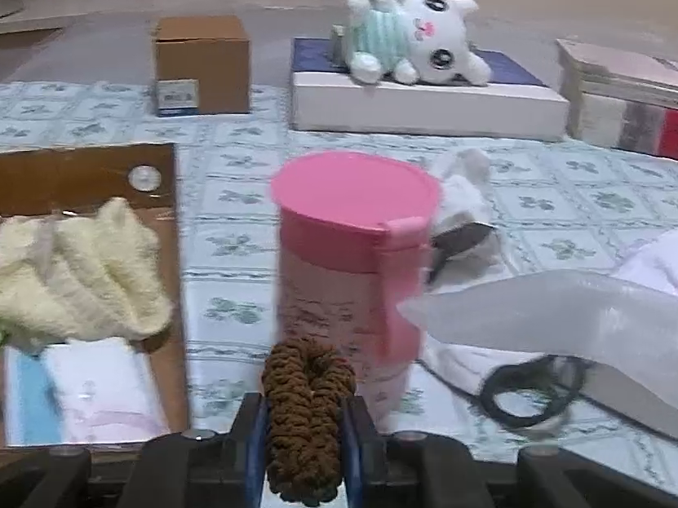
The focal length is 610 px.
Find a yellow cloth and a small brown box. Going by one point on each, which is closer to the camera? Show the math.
Yellow cloth: at (79, 275), depth ≈ 37.7 cm
Small brown box: at (201, 67), depth ≈ 73.4 cm
Compare the depths: 37.7 < 73.4
Closer to the camera: yellow cloth
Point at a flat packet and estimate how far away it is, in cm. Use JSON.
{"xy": [91, 401], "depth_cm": 30.4}
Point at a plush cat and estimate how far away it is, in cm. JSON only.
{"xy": [418, 38], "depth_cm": 69.7}
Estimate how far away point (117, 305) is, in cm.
38.0
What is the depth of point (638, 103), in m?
0.724
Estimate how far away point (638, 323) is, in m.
0.185
